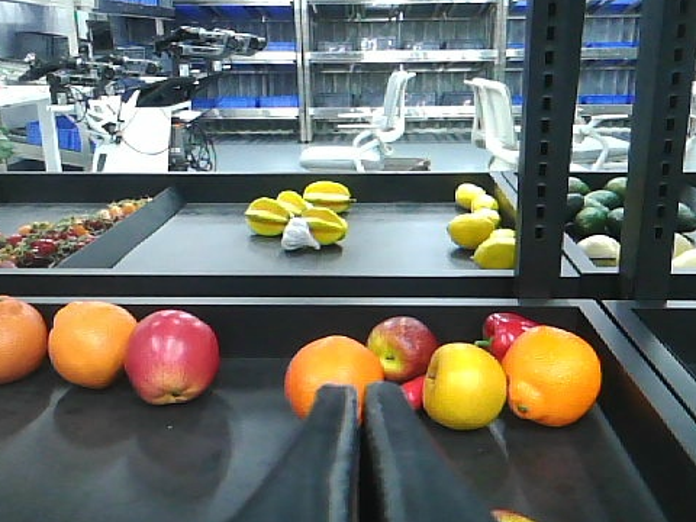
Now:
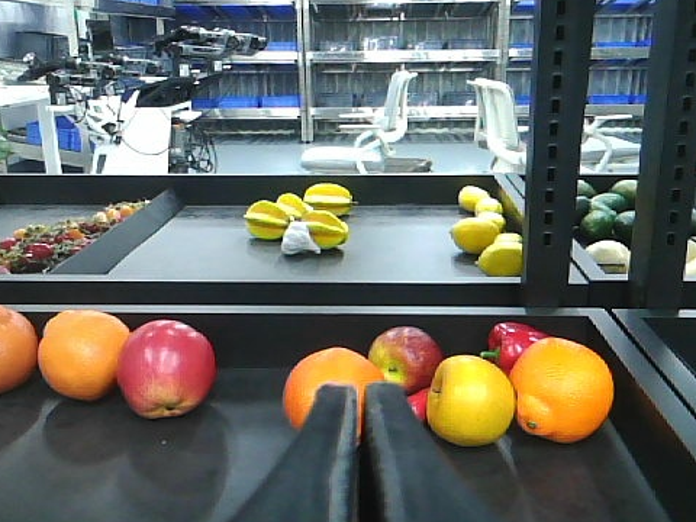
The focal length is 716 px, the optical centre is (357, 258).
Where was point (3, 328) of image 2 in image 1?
[14, 318]
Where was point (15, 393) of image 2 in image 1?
[26, 381]
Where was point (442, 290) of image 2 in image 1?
[438, 283]
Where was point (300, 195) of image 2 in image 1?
[300, 192]
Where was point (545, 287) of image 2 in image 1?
[538, 280]
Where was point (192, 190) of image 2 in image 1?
[193, 188]
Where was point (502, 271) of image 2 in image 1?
[496, 265]
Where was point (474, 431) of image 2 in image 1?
[468, 415]
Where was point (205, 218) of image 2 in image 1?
[206, 215]
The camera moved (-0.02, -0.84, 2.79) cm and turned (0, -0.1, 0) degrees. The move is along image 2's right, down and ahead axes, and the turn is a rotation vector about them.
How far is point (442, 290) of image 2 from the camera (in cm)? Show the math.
Same point in image 1: (438, 283)
Lens distortion: small
Corrected for the turn = (438, 283) rotated by (0, 0.1, 0) degrees = (439, 283)
Disparity in y = 283 - 290 = -7 px, too small to triangulate
Depth ≈ 92.0 cm
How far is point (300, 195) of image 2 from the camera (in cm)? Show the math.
Same point in image 1: (300, 192)
Lens distortion: small
Corrected for the turn = (300, 192) rotated by (0, 0.1, 0) degrees = (301, 192)
Disparity in y = 192 - 195 = -3 px, too small to triangulate
Depth ≈ 161.4 cm
